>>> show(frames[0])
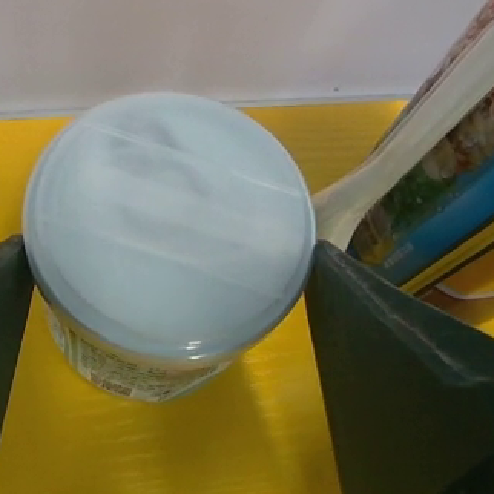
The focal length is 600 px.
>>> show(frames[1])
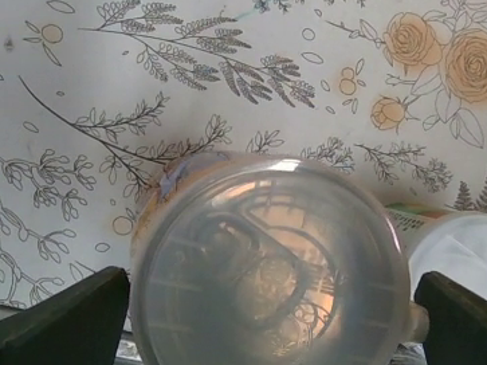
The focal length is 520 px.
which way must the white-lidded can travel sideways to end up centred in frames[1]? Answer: left
